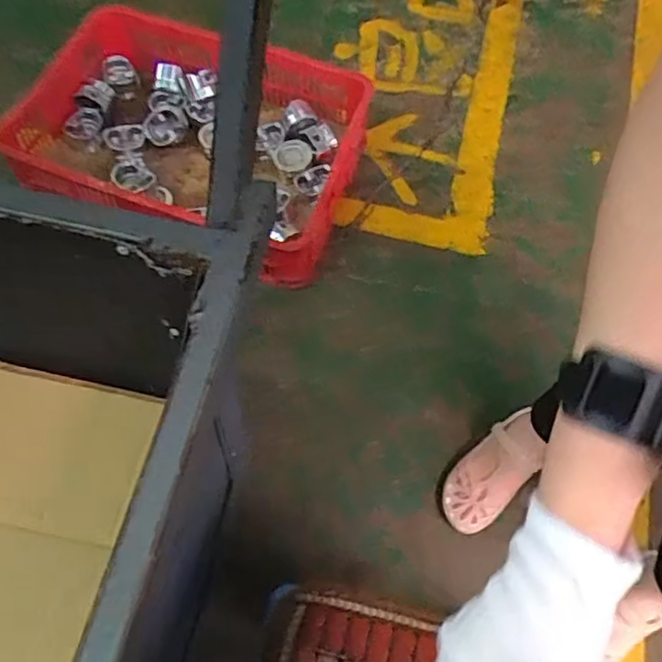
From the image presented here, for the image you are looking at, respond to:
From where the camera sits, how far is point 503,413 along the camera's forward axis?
1.093m

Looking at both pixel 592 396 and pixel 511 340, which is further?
pixel 511 340

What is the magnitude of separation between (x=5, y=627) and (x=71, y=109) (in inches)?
37.15

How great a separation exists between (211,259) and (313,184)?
2.799ft

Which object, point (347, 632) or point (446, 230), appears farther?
point (446, 230)

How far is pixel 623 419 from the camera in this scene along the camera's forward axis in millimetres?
271

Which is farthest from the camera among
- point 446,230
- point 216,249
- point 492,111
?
point 492,111

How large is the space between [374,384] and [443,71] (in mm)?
765

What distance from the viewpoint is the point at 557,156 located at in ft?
4.280

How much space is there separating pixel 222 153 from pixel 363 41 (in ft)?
1.617

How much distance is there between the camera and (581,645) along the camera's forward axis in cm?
27.3

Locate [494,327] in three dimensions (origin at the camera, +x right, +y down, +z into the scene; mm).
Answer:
(301, -6, 1154)

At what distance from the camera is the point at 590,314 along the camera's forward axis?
0.937ft

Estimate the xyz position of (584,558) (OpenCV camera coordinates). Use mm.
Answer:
(112, 101, 280)

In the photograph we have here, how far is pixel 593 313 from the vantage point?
28.5cm

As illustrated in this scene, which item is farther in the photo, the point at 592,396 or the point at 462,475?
the point at 462,475

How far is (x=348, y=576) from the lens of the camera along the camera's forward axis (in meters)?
0.967

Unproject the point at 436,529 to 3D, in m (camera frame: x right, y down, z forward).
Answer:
(0.170, 0.318, 1.014)

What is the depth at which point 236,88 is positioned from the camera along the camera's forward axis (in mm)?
1165

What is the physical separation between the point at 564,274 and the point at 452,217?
0.243 meters

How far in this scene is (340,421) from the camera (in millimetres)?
1090

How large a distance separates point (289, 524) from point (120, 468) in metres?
0.455

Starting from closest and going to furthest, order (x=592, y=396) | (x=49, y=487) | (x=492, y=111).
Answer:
(x=592, y=396) → (x=49, y=487) → (x=492, y=111)
